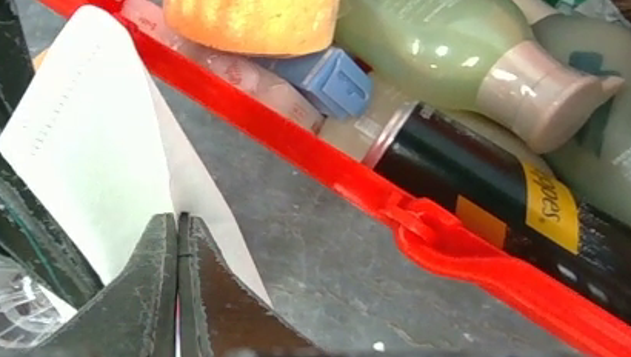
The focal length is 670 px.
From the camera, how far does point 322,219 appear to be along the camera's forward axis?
1.601ft

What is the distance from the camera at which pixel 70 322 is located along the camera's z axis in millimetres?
84

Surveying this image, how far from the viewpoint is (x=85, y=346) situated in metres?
0.076

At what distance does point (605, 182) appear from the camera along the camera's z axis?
0.399 m

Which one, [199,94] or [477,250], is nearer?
[477,250]

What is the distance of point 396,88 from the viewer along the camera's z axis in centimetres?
42.4

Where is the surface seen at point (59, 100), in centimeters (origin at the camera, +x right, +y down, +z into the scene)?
(-5.5, -1.7, 13.6)

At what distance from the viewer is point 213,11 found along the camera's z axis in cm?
35.9

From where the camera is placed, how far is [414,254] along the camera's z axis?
22.2 centimetres

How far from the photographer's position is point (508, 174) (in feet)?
1.140

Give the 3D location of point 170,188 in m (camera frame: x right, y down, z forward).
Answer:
(-0.031, 0.002, 0.139)

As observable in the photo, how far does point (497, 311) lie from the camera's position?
447mm

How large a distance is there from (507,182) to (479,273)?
5.44 inches

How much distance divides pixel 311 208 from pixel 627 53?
216 mm

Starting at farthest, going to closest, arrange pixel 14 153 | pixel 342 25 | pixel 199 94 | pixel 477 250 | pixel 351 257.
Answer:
pixel 351 257
pixel 342 25
pixel 199 94
pixel 477 250
pixel 14 153

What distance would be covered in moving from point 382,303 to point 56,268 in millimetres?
327

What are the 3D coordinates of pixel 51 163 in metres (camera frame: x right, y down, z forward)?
(-0.058, -0.003, 0.139)

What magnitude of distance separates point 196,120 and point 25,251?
380 mm

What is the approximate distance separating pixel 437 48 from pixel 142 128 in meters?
0.286

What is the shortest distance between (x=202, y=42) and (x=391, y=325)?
0.224m

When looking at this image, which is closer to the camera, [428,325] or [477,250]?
[477,250]

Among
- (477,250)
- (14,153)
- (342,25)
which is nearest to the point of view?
(14,153)

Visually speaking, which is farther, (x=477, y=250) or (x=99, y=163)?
(x=477, y=250)
